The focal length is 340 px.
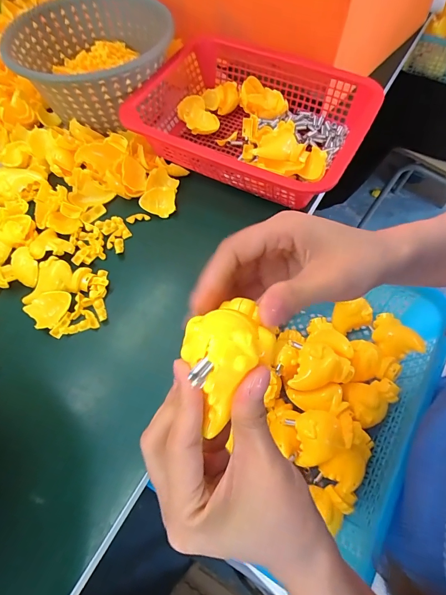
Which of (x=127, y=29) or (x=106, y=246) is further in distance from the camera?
(x=127, y=29)

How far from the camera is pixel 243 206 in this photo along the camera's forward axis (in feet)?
1.47

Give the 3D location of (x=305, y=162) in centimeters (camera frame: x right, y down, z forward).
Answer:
(10.5, -17.3, 43.1)

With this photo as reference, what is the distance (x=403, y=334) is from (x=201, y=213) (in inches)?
11.88

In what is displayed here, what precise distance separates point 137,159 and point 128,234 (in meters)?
0.11

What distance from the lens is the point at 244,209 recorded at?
0.45 metres

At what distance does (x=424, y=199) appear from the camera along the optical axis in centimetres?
144.6

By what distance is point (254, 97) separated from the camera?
0.48m

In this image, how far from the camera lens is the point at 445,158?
0.87 metres

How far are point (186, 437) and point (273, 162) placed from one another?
1.193 ft

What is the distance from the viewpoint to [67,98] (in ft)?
1.45

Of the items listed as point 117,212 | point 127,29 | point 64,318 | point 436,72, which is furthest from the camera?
point 436,72

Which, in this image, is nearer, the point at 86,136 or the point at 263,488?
the point at 263,488

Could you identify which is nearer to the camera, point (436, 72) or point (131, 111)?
point (131, 111)

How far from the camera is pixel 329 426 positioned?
1.172ft

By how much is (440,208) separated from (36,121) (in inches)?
61.04

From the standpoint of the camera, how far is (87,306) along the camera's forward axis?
1.216ft

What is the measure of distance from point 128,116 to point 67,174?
0.12 meters

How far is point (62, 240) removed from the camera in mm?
403

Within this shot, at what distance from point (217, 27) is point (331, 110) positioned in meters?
0.24

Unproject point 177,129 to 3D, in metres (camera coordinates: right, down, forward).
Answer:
(-0.067, -0.250, 0.505)

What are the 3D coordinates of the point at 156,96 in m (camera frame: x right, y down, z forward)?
(-0.096, -0.291, 0.490)

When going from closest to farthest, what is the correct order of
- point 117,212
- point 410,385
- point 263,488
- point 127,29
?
point 263,488 < point 410,385 < point 117,212 < point 127,29
